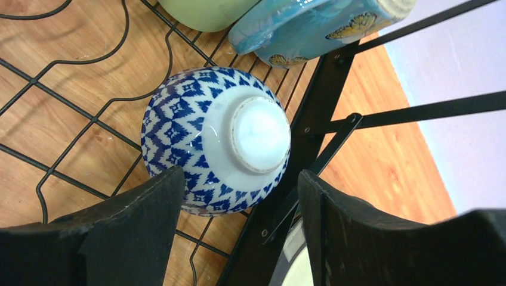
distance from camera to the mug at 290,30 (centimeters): 19.3
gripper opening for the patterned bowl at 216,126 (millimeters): 93
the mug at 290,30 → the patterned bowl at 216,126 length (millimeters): 102
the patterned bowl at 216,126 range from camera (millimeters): 147
